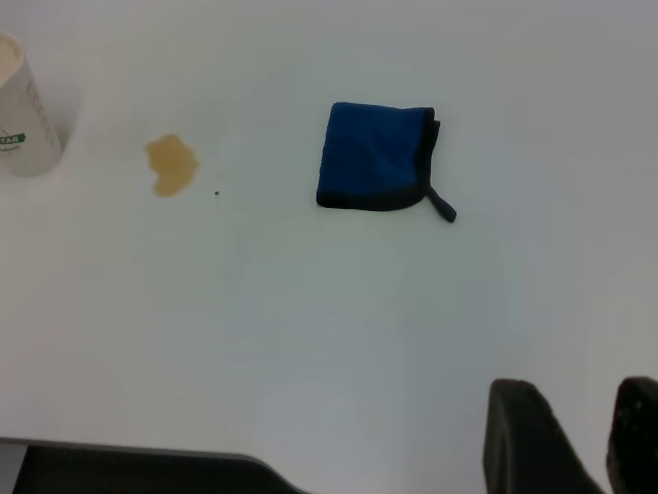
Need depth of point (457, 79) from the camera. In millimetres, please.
approx. 664 millimetres
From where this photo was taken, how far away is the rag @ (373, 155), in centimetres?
approx. 59.5 centimetres
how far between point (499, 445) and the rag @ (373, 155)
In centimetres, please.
approx. 51.2 centimetres
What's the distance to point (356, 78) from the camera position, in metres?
approx. 0.670 metres
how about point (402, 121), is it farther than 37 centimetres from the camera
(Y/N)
Y
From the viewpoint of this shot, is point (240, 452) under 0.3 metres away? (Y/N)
N
